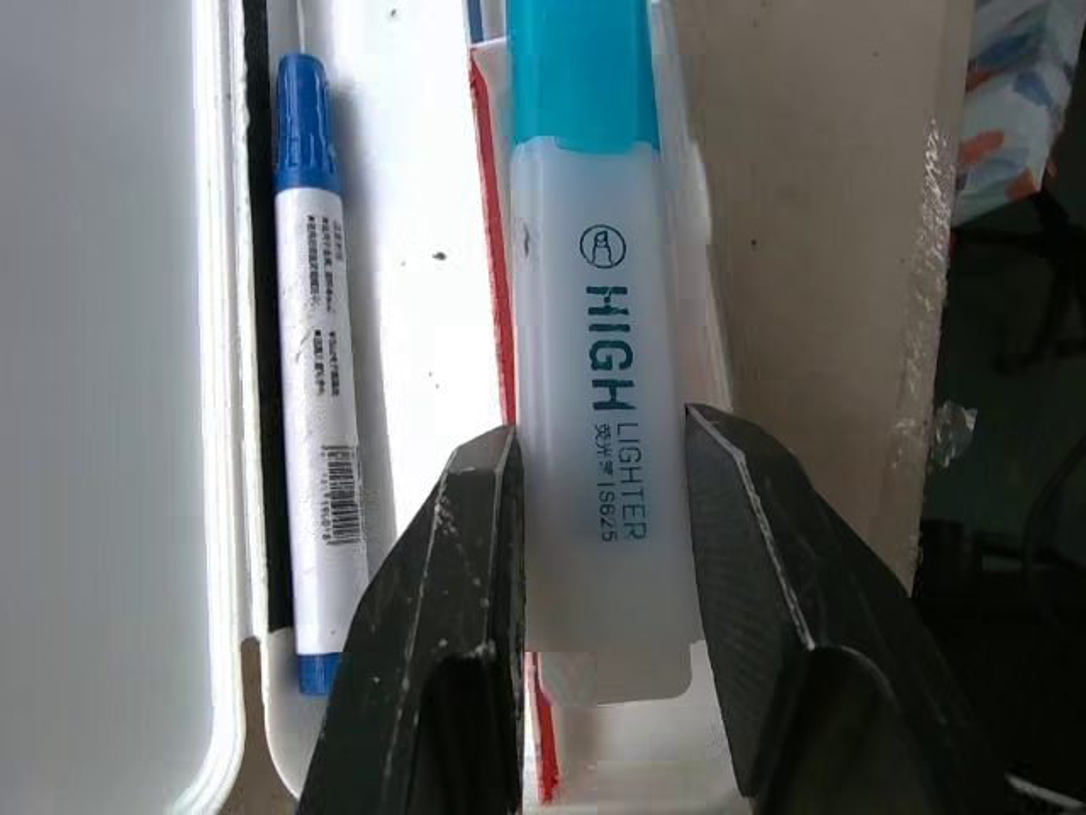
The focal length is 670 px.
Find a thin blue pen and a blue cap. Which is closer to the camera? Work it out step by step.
Thin blue pen: at (316, 391), depth ≈ 13.7 cm
Blue cap: at (584, 77), depth ≈ 11.2 cm
Comparison: 11.2 < 13.7
Closer: blue cap
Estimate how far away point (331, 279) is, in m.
0.142
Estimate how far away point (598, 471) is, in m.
0.097
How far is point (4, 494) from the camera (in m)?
0.112
